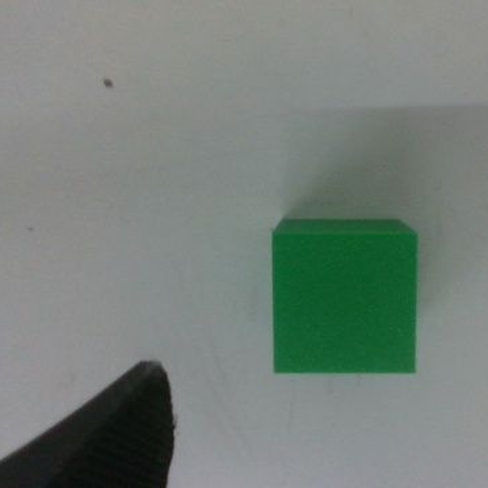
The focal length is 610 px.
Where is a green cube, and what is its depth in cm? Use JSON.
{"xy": [343, 297], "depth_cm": 20.2}
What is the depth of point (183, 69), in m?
0.242
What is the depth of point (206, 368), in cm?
26.2
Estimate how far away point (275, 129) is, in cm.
24.6
